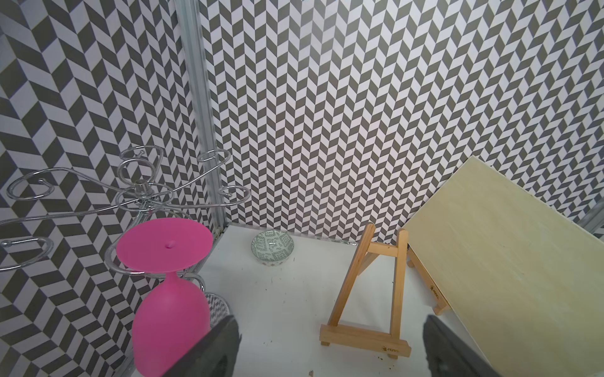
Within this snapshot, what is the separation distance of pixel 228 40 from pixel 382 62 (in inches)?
14.13

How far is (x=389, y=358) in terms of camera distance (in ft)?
1.521

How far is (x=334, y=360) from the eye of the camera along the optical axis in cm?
44.5

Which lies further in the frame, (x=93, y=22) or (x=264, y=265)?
(x=264, y=265)

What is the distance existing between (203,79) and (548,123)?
2.800 ft

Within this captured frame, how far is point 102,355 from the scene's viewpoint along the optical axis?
0.379m

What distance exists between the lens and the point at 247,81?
534 millimetres

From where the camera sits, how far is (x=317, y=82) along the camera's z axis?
517mm

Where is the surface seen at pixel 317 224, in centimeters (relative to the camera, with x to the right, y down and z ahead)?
(3.2, 10.4, 75.3)

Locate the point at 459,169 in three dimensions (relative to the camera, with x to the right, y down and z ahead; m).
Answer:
(0.427, -0.063, 0.599)

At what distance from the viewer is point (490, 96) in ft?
1.645

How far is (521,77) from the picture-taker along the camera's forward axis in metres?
0.475

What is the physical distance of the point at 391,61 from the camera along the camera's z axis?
48.1 centimetres

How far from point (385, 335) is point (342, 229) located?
1.151ft

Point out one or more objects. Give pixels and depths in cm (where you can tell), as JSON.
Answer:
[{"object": "empty wooden easel", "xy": [398, 289], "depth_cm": 43.5}, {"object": "wire rack", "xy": [141, 189]}, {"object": "patterned bowl", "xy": [272, 246], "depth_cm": 65.6}, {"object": "pink goblet", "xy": [167, 283]}, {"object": "large pale board", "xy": [506, 248], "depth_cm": 45.5}]

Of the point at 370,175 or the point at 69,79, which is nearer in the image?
the point at 69,79

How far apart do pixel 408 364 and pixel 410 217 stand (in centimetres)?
38.6

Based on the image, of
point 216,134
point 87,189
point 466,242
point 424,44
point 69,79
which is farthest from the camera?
point 216,134
